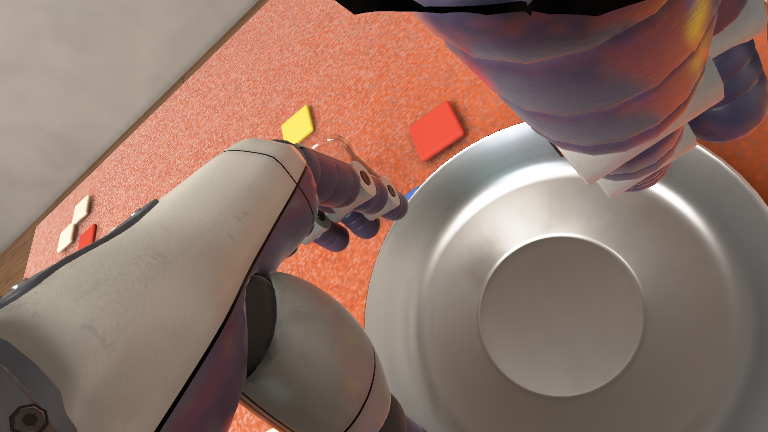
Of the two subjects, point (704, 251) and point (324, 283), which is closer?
point (704, 251)

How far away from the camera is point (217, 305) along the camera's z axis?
0.277 feet

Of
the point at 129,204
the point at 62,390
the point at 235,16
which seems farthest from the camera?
the point at 235,16

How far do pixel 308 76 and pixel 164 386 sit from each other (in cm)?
63.1

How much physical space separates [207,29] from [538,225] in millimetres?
2931

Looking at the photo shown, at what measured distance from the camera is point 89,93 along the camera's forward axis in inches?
116.11

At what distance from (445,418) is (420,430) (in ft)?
0.73

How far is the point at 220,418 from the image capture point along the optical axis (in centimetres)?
8.1

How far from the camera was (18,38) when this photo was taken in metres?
2.61

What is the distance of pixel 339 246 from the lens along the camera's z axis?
0.23 m

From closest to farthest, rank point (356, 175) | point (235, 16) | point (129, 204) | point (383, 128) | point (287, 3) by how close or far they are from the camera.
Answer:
point (356, 175) → point (383, 128) → point (287, 3) → point (129, 204) → point (235, 16)

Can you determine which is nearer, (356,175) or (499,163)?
(356,175)

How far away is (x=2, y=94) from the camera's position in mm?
2824

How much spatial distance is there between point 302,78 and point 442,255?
15.33 inches

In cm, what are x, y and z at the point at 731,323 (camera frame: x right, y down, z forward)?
(19.1, 5.9, 26.2)

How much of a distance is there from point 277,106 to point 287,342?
624 millimetres

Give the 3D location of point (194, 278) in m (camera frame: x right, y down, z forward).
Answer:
(-0.033, 0.011, 0.084)

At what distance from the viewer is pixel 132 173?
35.19 inches

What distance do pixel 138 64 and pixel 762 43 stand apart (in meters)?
3.19

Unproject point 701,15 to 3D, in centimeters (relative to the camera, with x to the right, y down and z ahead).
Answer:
(1.8, -1.1, 2.7)

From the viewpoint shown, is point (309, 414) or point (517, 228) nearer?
point (309, 414)

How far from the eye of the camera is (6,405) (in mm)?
56

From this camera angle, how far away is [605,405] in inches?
11.43
